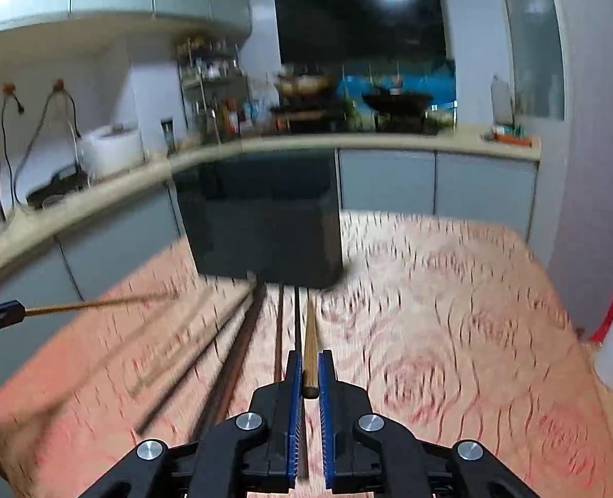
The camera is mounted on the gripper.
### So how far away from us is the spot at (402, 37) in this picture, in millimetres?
1218 millimetres

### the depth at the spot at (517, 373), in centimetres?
22.5 centimetres

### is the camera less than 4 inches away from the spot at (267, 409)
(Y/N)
Y

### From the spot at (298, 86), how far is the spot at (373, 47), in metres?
0.448 metres

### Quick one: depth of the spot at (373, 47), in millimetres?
1296 millimetres

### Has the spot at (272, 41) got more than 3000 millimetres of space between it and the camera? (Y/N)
N

